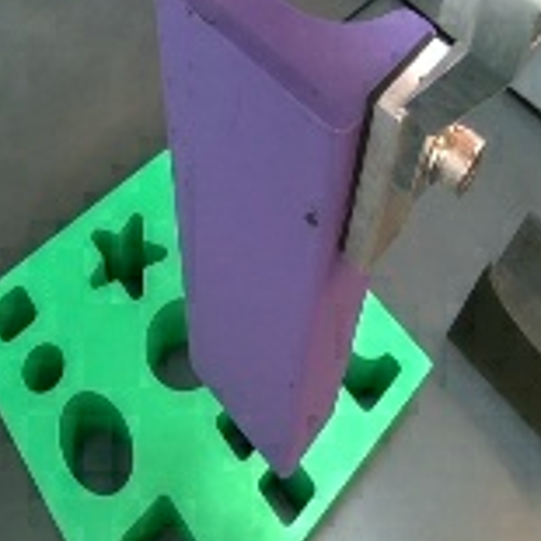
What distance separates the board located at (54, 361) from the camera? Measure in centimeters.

Depth: 36.5 cm.

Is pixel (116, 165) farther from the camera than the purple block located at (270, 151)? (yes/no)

yes

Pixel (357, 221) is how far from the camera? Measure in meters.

0.134 m, roughly.

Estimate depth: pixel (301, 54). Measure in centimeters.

Approximately 12.2 cm.

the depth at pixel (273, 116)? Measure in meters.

Maybe 0.124 m.

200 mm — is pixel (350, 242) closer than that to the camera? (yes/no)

yes

